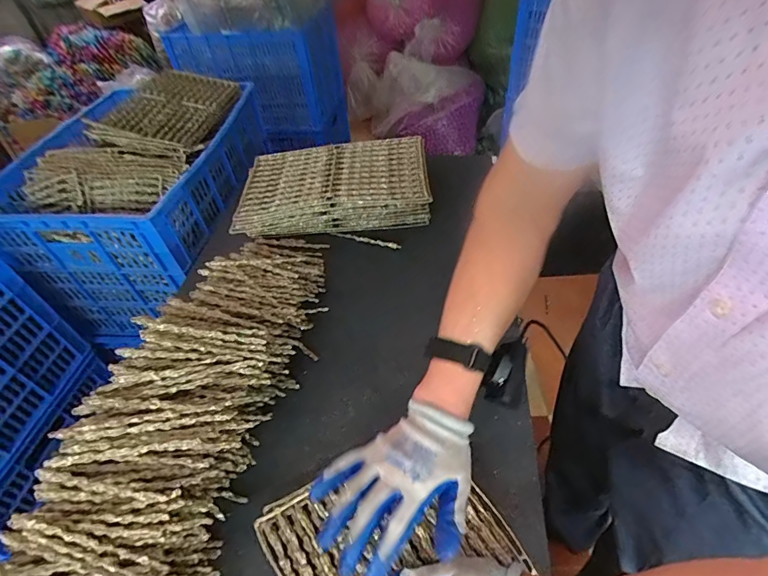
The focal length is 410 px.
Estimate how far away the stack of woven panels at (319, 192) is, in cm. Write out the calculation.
Edges: (232, 217), (432, 198)
Real span ≈ 41.1 cm
Span in pixels = √((432 - 232)² + (217 - 198)²) = 201 px
Depth = focal length × real span / span in pixels = 410 × 41.1 / 201 = 83.8 cm
